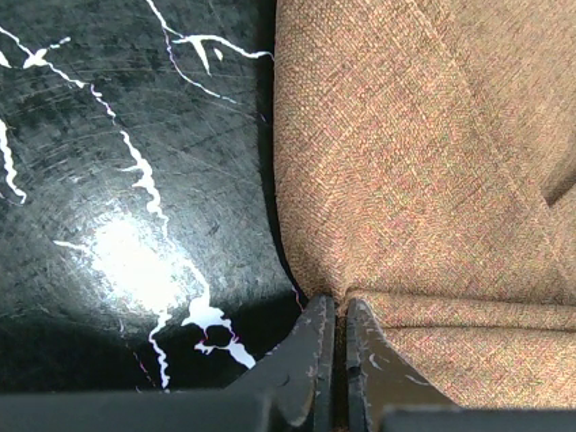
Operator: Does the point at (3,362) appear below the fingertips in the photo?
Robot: yes
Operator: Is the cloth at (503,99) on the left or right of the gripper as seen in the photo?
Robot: right
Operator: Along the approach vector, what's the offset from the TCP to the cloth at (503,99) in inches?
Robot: 3.3 inches
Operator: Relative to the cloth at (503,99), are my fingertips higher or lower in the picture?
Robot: lower
